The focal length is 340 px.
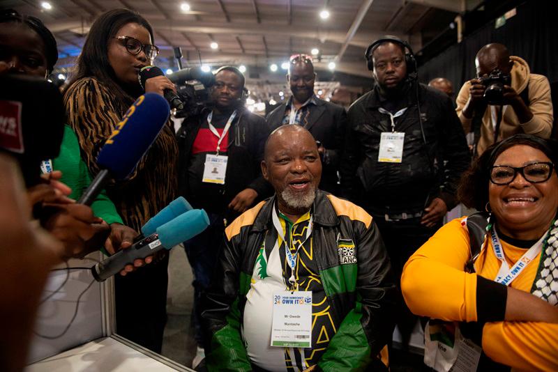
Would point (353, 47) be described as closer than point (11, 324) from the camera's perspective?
No

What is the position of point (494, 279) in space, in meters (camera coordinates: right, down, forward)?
(0.82, 0.35, 1.28)

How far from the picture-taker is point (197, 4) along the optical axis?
872 cm

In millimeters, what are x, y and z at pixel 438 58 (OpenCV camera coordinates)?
(3732, -2997, 7895)

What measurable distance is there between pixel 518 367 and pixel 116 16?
2.03 meters

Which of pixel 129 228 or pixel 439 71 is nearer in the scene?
pixel 129 228

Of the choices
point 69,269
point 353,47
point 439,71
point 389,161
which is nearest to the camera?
point 69,269

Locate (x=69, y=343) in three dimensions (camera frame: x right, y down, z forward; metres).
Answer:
(-0.66, 0.50, 1.07)

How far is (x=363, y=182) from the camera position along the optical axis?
2.33 m

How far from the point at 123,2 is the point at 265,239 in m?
9.53

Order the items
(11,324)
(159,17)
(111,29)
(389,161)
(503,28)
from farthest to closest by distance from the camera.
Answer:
1. (159,17)
2. (503,28)
3. (389,161)
4. (111,29)
5. (11,324)

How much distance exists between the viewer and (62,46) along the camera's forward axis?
11.3m

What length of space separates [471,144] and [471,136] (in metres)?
0.18

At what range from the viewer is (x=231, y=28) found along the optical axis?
958cm

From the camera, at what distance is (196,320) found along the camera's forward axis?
9.26 ft

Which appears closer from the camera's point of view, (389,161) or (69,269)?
(69,269)

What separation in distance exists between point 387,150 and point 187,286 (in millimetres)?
2958

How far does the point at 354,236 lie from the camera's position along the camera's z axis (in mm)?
1589

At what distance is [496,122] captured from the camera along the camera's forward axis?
2512 millimetres

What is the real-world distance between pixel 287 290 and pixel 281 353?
0.26 metres

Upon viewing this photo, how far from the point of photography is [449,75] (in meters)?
7.32

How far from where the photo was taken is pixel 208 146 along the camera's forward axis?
252 cm

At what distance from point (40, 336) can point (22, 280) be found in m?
0.86
